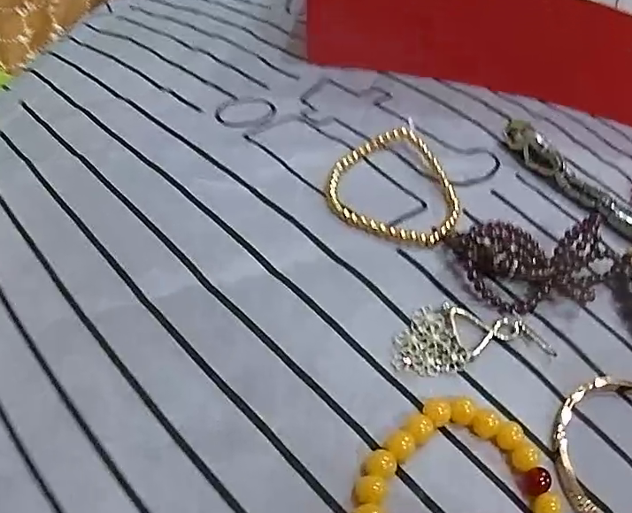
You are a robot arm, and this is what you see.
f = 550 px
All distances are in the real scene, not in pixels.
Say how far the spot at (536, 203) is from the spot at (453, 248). 55mm
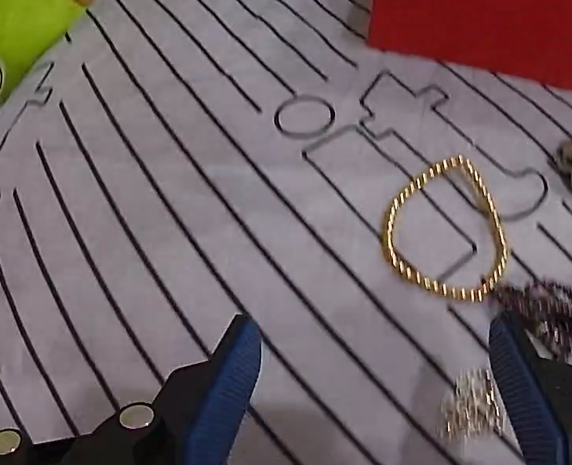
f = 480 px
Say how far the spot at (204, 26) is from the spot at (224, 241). 132mm
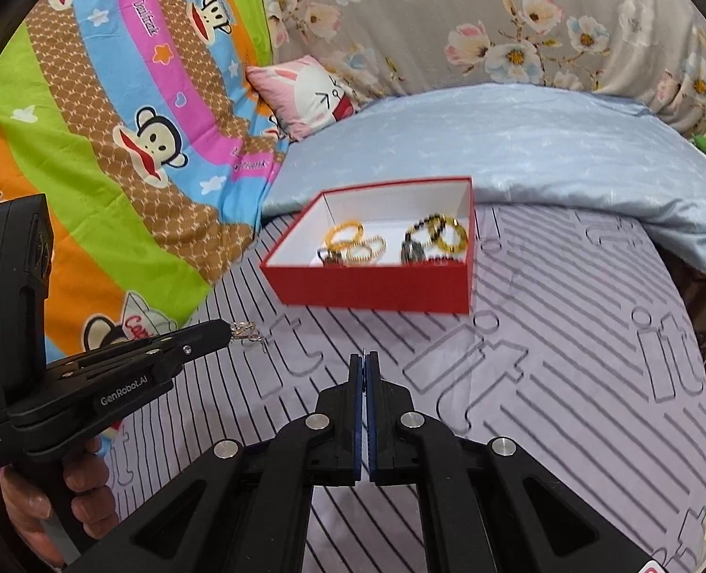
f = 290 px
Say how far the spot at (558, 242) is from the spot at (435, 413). 259mm
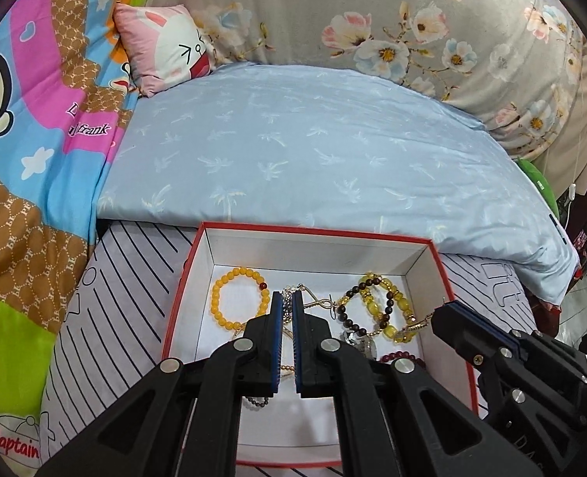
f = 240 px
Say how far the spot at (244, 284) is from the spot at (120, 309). 139mm
